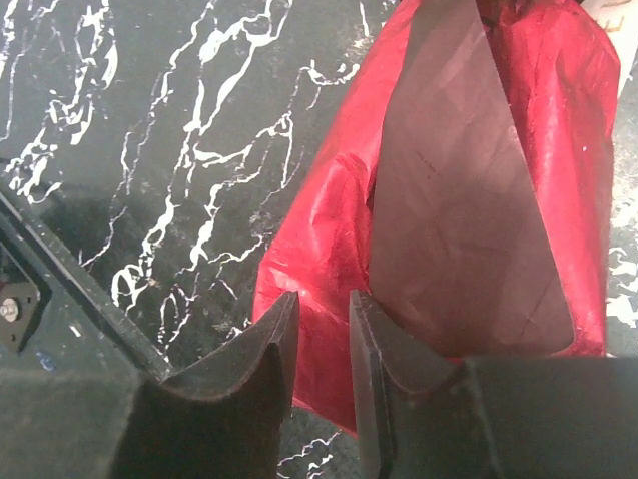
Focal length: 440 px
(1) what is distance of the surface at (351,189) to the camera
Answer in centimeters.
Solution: 15.0 cm
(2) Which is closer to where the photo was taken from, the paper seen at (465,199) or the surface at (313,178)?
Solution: the paper seen at (465,199)
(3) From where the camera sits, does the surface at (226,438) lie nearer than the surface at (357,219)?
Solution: yep
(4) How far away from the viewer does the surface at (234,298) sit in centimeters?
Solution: 26.0 cm
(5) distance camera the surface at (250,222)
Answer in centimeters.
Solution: 25.2 cm
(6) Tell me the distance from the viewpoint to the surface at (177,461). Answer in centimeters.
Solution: 4.6 cm
